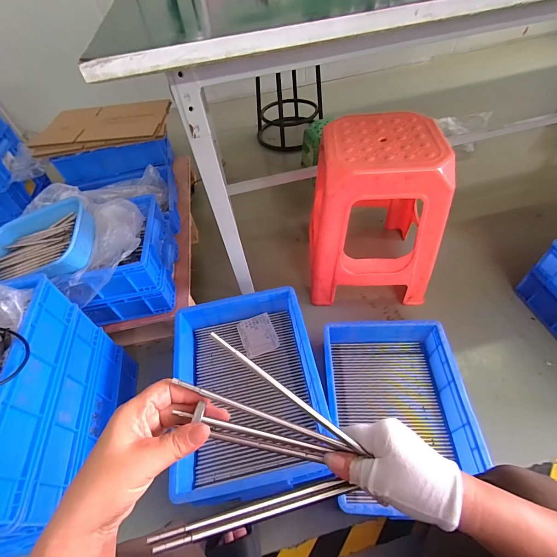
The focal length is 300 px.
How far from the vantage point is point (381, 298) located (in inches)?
38.15

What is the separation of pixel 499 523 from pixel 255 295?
603 millimetres

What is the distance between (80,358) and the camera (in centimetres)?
65.1

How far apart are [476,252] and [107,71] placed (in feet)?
3.712

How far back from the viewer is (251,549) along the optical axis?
0.569m

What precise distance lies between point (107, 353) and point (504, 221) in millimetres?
1268

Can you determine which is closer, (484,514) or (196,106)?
(484,514)

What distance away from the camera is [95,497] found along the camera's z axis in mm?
223

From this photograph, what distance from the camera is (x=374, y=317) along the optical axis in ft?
3.081

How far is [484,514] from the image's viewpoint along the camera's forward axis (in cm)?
24.3

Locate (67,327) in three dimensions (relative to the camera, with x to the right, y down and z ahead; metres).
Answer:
(-0.439, 0.102, 0.629)

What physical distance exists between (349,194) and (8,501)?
0.783 m

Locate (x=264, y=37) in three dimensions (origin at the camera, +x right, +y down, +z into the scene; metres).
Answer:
(-0.016, -0.282, 0.353)

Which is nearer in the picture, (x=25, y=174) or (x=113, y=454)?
(x=113, y=454)

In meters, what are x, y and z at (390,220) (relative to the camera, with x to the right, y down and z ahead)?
(0.411, -0.212, 1.107)

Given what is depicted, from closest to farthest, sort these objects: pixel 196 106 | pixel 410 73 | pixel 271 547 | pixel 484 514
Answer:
1. pixel 484 514
2. pixel 196 106
3. pixel 271 547
4. pixel 410 73

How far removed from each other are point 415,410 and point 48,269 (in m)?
0.905

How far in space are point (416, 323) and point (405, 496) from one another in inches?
23.11

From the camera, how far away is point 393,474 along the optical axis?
261mm

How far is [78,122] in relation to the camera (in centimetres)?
116.5

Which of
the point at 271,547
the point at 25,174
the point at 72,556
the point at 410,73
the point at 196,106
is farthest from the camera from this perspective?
the point at 410,73

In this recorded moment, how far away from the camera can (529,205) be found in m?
1.012

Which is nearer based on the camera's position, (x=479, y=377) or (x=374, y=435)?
(x=374, y=435)
